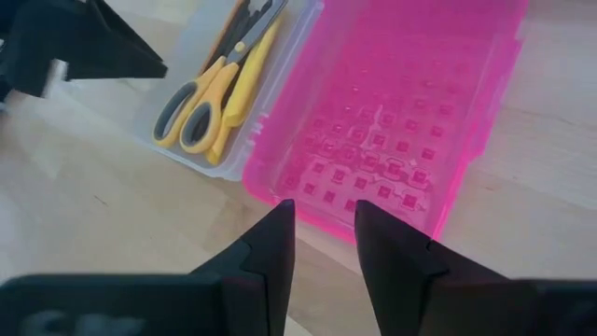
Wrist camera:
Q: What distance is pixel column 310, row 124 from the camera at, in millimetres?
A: 239 mm
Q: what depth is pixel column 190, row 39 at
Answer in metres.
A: 0.34 m
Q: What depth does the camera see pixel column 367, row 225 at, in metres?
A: 0.09 m
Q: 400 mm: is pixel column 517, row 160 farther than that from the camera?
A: no
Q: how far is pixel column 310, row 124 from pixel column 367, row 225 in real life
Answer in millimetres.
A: 158 mm
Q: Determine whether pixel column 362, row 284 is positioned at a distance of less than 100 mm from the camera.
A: no
